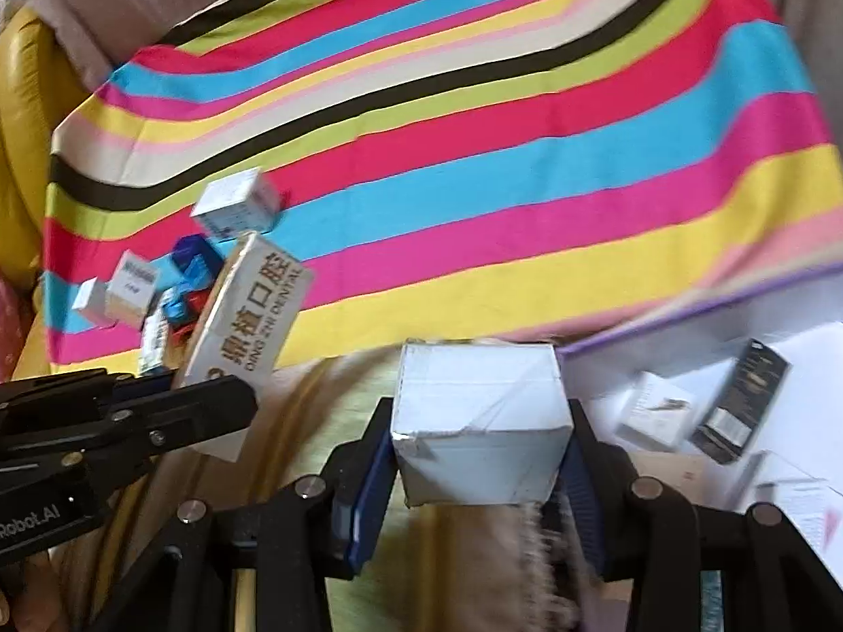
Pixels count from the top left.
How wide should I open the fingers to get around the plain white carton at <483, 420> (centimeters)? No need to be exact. 4
